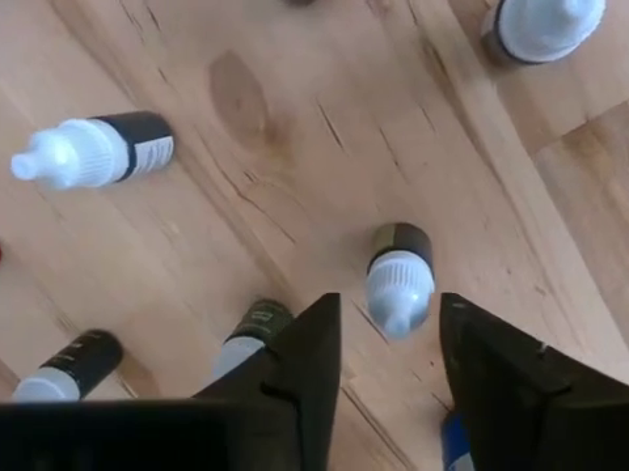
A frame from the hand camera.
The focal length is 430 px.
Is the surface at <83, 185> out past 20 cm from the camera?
No.
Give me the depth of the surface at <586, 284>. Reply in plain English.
Close to 12.7 cm.
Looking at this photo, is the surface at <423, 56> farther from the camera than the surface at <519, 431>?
Yes.
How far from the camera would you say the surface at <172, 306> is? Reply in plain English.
Maybe 16.5 cm.
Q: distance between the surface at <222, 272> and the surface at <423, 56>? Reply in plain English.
Straight line: 9.7 cm.
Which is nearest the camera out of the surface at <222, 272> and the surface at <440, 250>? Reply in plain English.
The surface at <440, 250> is closer.
